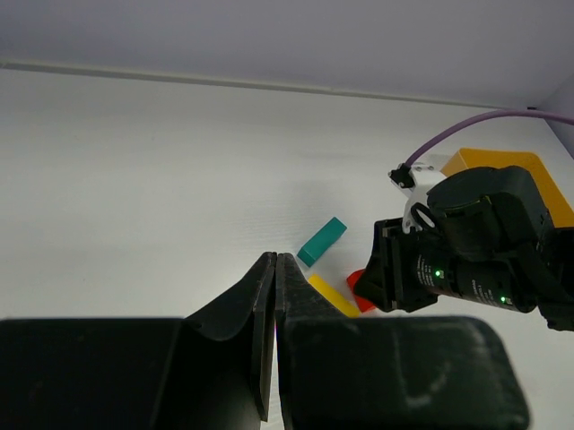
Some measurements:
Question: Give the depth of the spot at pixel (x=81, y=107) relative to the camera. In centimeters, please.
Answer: 51.1 centimeters

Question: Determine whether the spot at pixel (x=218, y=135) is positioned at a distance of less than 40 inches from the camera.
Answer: yes

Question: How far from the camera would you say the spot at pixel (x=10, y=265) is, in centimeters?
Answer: 37.8 centimeters

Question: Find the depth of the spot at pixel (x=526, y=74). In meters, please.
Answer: 0.766 meters

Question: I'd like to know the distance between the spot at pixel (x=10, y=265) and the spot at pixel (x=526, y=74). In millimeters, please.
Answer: 985 millimeters

